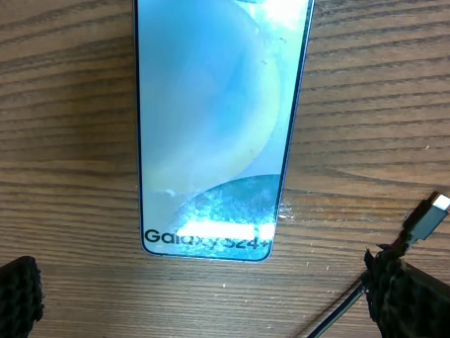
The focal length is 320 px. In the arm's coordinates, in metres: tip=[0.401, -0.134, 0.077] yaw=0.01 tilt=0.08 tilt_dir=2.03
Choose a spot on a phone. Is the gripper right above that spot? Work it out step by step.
Phone: pixel (221, 31)
Where the gripper would land: (199, 171)
Gap right in the image ≈ 0.009 m
Gap up in the image ≈ 0.067 m
Image right, in the arm's axes = (cos(yaw), sin(yaw)) = (cos(0.01), sin(0.01)) = (1.000, 0.010)
Image up, in the arm's axes = (-sin(yaw), cos(yaw)) = (-0.010, 1.000)
Move = gap right × image right + gap up × image up = 0.009 × (1.000, 0.010) + 0.067 × (-0.010, 1.000) = (0.008, 0.067) m
Goal = tip + move = (0.401, -0.134) + (0.008, 0.067) = (0.409, -0.067) m
Distance to move = √(0.008² + 0.067²) = 0.067 m
Lined up (within 0.02 m)? 0.067 ≥ 0.02, so no
